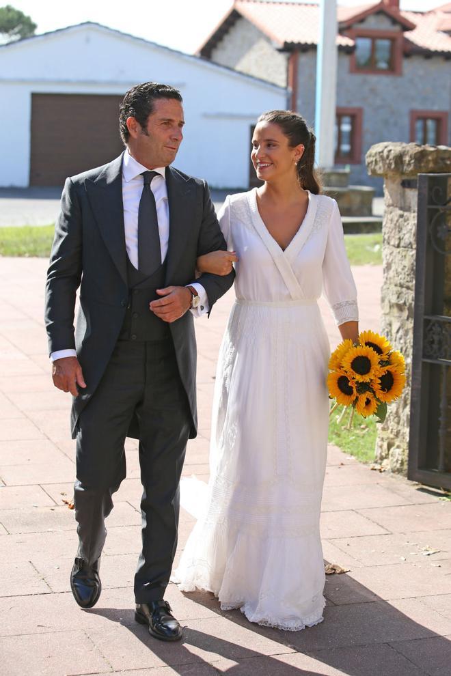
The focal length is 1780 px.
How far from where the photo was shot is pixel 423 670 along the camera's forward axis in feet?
20.4

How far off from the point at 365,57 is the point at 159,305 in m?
65.2

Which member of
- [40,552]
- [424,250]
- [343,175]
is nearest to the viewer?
[40,552]

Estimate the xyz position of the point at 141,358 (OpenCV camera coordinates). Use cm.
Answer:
(-31, 8, 661)

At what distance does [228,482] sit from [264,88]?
58598 mm

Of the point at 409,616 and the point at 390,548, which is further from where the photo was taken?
the point at 390,548

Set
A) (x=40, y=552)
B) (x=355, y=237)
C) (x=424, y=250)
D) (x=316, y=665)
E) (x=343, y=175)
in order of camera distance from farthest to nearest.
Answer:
1. (x=343, y=175)
2. (x=355, y=237)
3. (x=424, y=250)
4. (x=40, y=552)
5. (x=316, y=665)

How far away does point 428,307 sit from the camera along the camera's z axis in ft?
32.3

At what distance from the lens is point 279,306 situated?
7.06 metres

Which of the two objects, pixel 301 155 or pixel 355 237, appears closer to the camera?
pixel 301 155

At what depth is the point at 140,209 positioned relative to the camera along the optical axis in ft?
21.6

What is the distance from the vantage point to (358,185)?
230 feet

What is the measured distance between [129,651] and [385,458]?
15.2 ft

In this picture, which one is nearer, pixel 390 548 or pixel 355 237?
pixel 390 548

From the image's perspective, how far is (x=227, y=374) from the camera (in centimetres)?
727

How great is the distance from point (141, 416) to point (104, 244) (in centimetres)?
70

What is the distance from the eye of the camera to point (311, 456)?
23.2 ft

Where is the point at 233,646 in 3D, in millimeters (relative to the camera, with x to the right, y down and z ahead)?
(29, 1125, 6462)

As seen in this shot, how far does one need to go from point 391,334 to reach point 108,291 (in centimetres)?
433

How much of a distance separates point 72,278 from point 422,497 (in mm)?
3710

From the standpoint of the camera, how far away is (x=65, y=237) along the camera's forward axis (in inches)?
258

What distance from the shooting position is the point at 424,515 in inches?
363

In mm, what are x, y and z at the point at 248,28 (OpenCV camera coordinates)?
(934, -12638, 72404)
